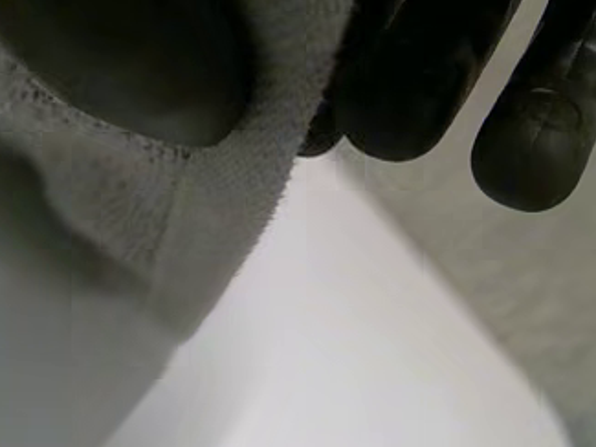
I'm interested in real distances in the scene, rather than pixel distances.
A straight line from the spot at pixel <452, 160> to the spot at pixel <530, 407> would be 235 millimeters long.
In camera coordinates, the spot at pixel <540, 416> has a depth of 654 millimeters.
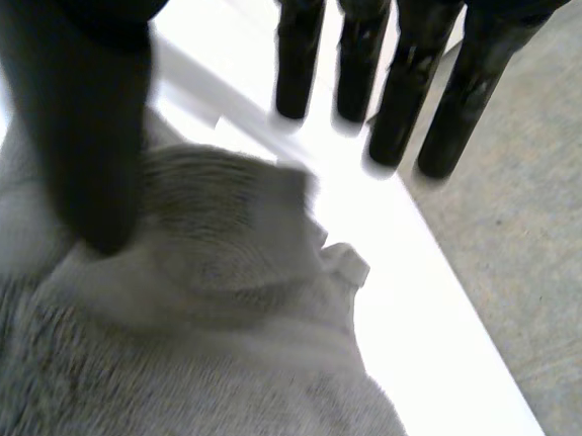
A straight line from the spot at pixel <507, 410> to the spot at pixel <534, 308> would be 170 millimeters long.
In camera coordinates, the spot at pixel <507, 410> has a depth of 448 millimeters.
